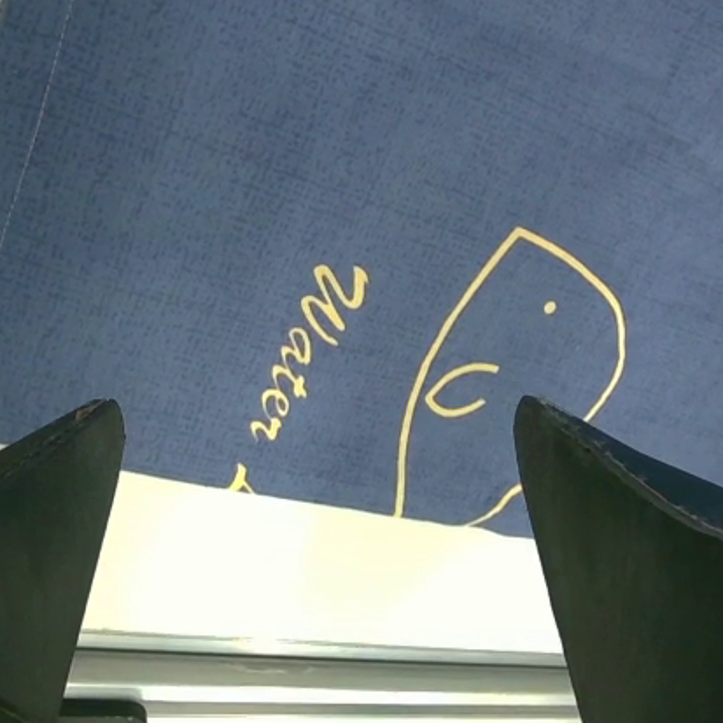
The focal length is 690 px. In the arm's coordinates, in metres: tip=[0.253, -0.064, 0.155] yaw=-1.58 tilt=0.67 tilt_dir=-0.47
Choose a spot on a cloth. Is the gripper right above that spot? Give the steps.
Cloth: at (321, 135)
Spot straight below the gripper: (206, 288)
Offset right in the image ≈ 0.047 m
Offset up in the image ≈ 0.058 m
Image right, in the arm's axes = (cos(yaw), sin(yaw)) = (cos(-1.58), sin(-1.58)) = (-0.009, -1.000)
Image up, in the arm's axes = (-sin(yaw), cos(yaw)) = (1.000, -0.009)
Move = offset right × image right + offset up × image up = 0.047 × (-0.009, -1.000) + 0.058 × (1.000, -0.009) = (0.058, -0.048) m
New position = tip + move = (0.253, -0.064) + (0.058, -0.048) = (0.311, -0.112) m
Distance to move = √(0.058² + (-0.048)²) = 0.075 m
Lined up (within 0.02 m)? 0.075 ≥ 0.02, so no
